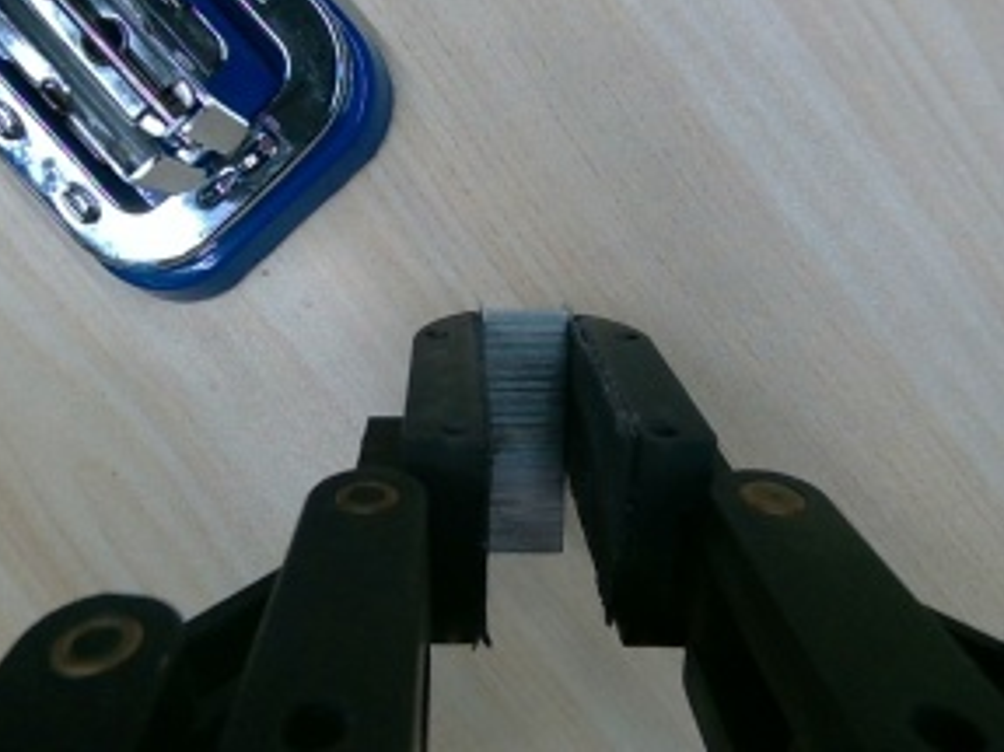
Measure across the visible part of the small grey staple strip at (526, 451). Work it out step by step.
Actual size ≈ 3.4 cm
Opposite edges: (526, 313), (526, 550)
Apparent size = 550 - 313 = 237 px
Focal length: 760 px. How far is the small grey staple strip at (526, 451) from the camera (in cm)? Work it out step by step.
Distance from the camera = focal length × actual size / apparent size = 760 × 3.4 / 237 = 10.9 cm
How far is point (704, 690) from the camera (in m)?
0.07
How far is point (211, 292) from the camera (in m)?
0.13
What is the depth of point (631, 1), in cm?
13.1
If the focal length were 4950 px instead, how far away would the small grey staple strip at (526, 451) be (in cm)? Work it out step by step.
Distance from the camera = focal length × actual size / apparent size = 4950 × 3.4 / 237 = 71.0 cm
